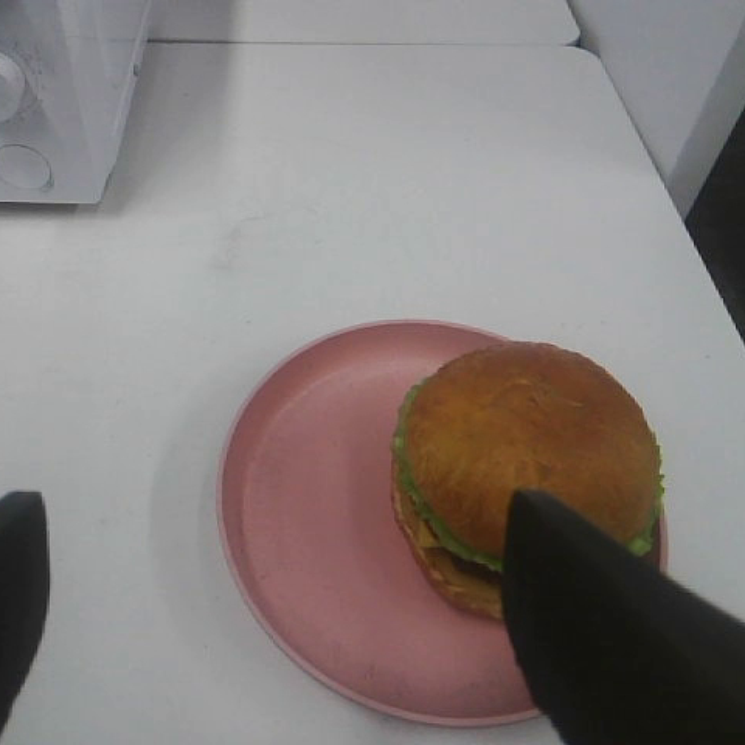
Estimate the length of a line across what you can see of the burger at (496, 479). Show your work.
Real span ≈ 11.2 cm
Edge pixels: (399, 522), (643, 417)
Apparent span = √((643 − 399)² + (522 − 417)²) = 266 px
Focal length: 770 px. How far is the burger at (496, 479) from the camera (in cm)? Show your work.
Distance = focal length × real span ÷ apparent span = 770 × 11.2 ÷ 266 = 32.4 cm
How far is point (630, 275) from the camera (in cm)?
50.0
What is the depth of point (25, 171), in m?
0.500
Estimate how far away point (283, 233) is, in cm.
52.6
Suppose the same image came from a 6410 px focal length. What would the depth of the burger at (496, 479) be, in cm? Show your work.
Distance = focal length × real span ÷ apparent span = 6410 × 11.2 ÷ 266 = 269.9 cm
